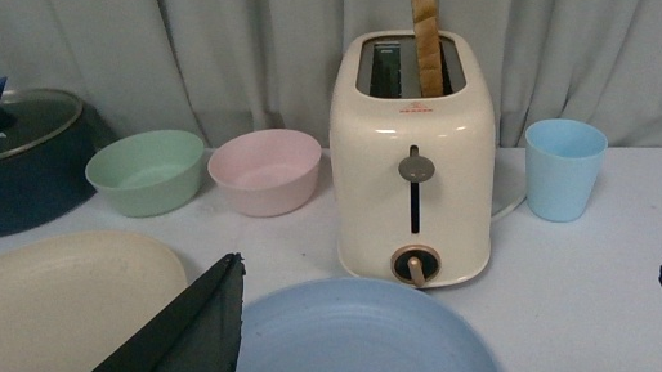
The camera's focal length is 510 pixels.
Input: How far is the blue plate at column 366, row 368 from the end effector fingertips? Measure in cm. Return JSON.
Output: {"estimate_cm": 30.1}
